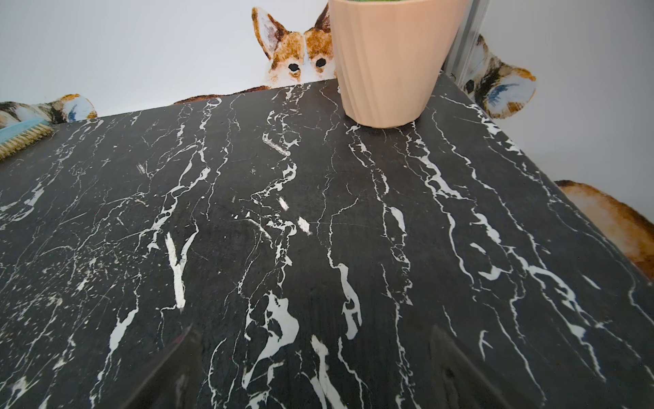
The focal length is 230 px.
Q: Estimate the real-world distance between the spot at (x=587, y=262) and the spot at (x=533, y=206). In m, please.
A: The direct distance between the spot at (x=587, y=262) and the spot at (x=533, y=206) works out to 0.051 metres.
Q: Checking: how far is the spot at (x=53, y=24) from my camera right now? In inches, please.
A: The spot at (x=53, y=24) has a depth from the camera of 13.3 inches.
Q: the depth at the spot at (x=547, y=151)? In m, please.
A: Seen from the camera, the spot at (x=547, y=151) lies at a depth of 0.273 metres.
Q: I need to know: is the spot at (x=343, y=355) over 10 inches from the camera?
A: no
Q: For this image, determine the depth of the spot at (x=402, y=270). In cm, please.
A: In camera coordinates, the spot at (x=402, y=270) has a depth of 17.9 centimetres.
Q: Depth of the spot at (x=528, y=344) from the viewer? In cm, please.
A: The distance between the lens and the spot at (x=528, y=344) is 14.3 centimetres.
